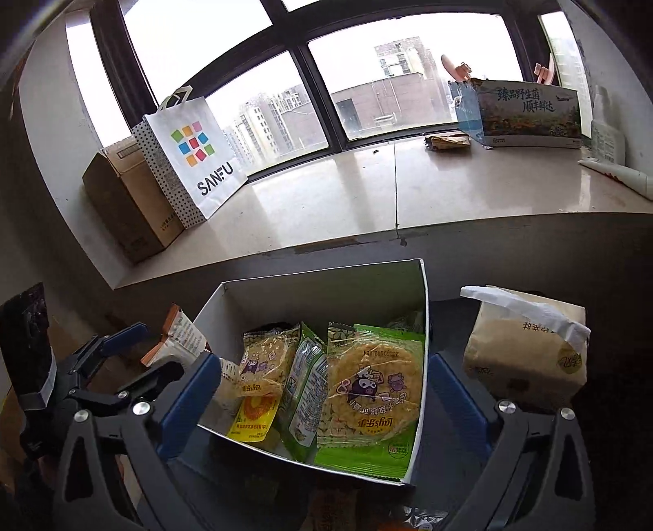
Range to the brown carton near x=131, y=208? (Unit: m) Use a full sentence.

The estimated depth of the brown carton near x=131, y=208 from the camera is 0.56 metres.

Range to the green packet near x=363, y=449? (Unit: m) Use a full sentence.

The estimated depth of the green packet near x=363, y=449 from the camera is 0.16 metres.

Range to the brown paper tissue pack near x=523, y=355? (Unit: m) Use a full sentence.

The estimated depth of the brown paper tissue pack near x=523, y=355 from the camera is 0.16 metres.

